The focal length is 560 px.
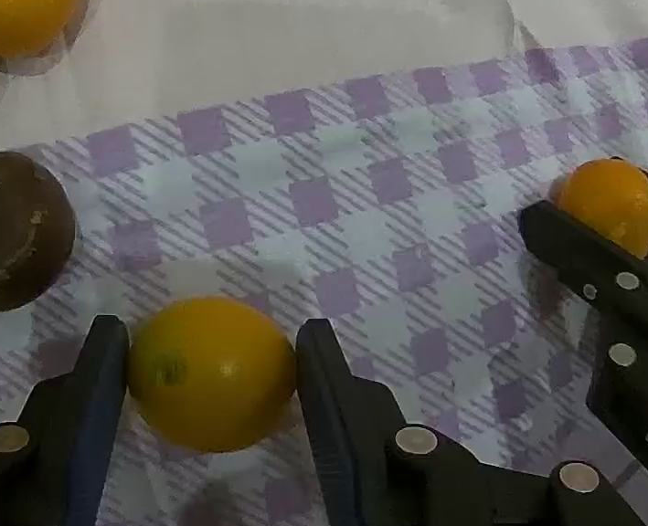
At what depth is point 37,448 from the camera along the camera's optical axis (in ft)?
0.235

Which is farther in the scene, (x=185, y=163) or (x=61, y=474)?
(x=185, y=163)

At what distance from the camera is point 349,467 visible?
8.0 cm

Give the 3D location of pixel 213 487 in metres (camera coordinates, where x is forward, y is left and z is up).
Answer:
(0.140, 0.027, -0.061)

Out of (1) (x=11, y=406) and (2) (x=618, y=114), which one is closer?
(1) (x=11, y=406)

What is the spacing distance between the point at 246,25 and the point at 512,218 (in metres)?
0.104

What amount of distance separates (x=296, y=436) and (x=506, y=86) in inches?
5.19

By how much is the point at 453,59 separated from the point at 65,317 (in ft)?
0.469

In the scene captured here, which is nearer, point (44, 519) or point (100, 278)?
point (44, 519)

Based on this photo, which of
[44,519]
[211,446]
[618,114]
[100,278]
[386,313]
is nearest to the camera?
[44,519]

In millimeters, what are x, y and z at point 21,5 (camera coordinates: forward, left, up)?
(109, 70, 61)

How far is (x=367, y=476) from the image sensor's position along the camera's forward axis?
0.078 metres

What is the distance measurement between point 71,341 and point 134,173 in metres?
0.047

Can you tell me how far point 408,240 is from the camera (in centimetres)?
16.4

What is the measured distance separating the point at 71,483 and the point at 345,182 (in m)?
0.112

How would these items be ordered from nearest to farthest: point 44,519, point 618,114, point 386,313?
1. point 44,519
2. point 386,313
3. point 618,114

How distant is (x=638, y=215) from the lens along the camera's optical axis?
16.0 centimetres

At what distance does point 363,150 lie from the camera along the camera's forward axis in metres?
0.162

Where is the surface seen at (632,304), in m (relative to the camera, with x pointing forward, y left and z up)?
(0.131, -0.081, -0.013)

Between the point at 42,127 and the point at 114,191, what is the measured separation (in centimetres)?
2.7

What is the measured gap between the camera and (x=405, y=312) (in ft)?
0.534

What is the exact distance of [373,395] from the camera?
3.75 inches

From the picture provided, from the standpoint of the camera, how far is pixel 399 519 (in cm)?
7.2
